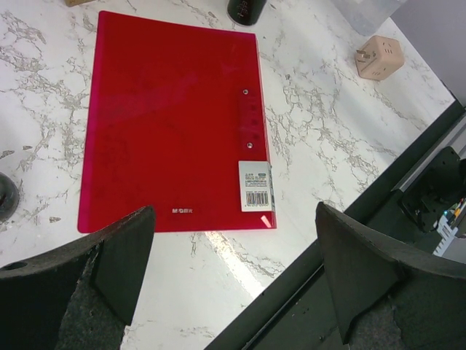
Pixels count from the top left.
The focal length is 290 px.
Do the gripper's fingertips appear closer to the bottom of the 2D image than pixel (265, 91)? Yes
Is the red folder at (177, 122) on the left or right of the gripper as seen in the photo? Left
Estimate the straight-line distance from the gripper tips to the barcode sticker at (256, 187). About 9.5 inches
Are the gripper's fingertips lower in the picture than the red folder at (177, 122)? Yes
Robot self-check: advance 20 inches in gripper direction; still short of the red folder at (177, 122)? No
